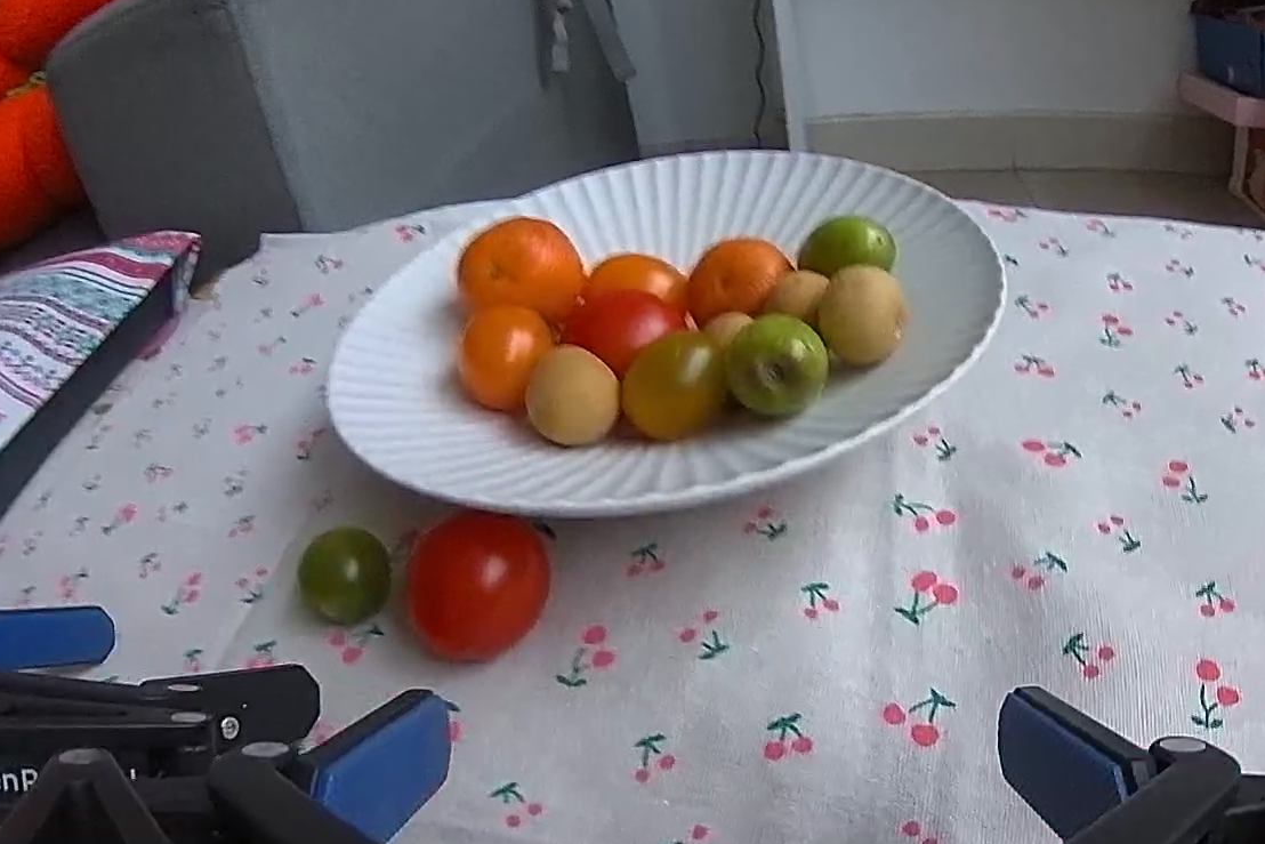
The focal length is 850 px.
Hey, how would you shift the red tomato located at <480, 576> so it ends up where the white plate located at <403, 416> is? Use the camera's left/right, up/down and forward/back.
35 mm to the left / 42 mm up / 39 mm forward.
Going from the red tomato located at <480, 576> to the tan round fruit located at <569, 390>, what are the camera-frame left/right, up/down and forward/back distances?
16 mm to the right / 47 mm up / 30 mm forward.
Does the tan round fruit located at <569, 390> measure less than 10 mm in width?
Nope.
